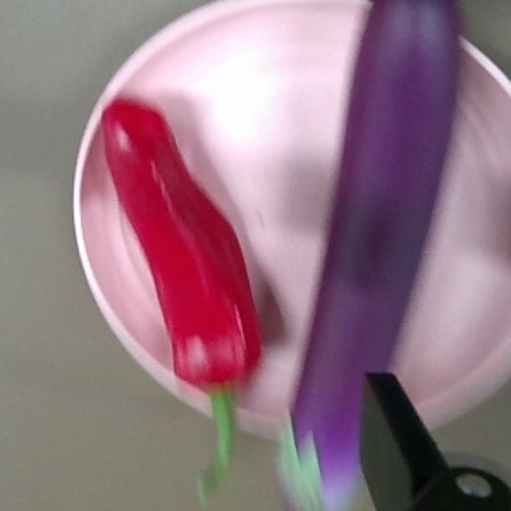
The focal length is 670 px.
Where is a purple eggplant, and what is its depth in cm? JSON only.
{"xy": [412, 50], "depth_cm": 21.1}
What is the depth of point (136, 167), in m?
0.26
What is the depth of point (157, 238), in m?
0.27
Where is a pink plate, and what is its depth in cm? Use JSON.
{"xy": [246, 76], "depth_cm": 27.9}
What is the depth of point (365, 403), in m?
0.14
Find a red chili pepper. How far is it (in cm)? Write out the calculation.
Pixel: (186, 238)
Endpoints: (158, 300), (246, 275)
Size in pixels = √((246 − 158)² + (300 − 275)²) = 91 px
Physical size ≈ 3.8 cm
Depth = focal length × physical size ÷ size in pixels = 670 × 3.8 ÷ 91 = 28.0 cm
